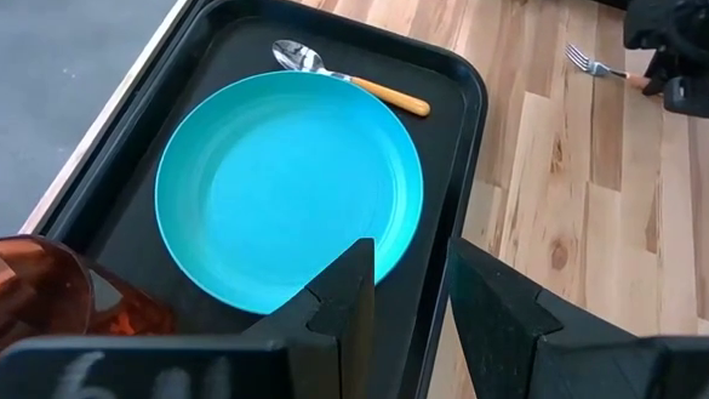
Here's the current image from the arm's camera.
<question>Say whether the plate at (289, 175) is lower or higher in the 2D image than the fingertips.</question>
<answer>The plate at (289, 175) is higher in the 2D image.</answer>
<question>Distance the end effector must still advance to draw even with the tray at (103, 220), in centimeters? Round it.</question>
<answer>The tray at (103, 220) is 24cm ahead.</answer>
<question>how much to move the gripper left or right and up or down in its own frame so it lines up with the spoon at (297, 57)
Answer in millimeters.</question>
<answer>Go 107mm to the left and 43mm up.</answer>
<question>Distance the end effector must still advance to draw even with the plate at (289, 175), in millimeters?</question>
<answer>295mm ahead.</answer>
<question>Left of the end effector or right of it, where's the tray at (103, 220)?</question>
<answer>Left, that's it.</answer>
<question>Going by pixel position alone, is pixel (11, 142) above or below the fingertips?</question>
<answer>In the camera image, pixel (11, 142) is above the fingertips.</answer>
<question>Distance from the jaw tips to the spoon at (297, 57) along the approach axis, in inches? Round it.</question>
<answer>Estimated 15in.</answer>
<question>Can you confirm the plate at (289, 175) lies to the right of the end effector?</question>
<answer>no</answer>
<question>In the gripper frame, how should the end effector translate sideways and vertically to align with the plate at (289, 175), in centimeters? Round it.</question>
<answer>Go 11cm to the left and 7cm down.</answer>
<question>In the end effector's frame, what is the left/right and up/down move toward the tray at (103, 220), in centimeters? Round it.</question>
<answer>Move 28cm to the left and 10cm down.</answer>
